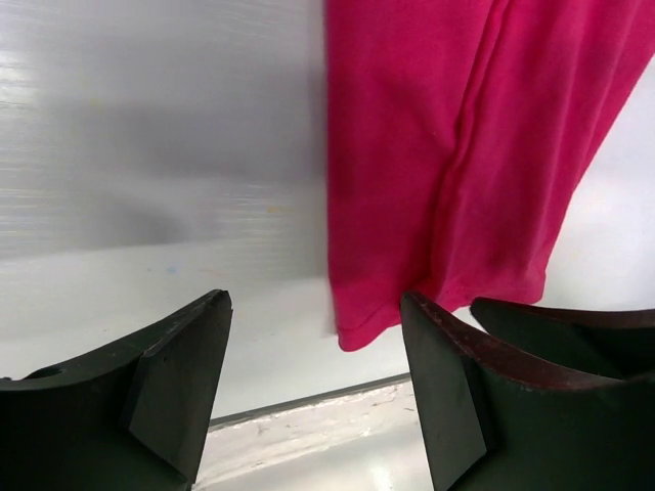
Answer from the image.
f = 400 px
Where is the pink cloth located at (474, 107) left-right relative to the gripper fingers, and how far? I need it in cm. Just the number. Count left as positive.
-6.7
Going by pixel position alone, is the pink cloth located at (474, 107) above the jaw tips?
yes
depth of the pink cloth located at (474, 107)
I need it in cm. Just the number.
16.8
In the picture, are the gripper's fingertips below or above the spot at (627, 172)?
below
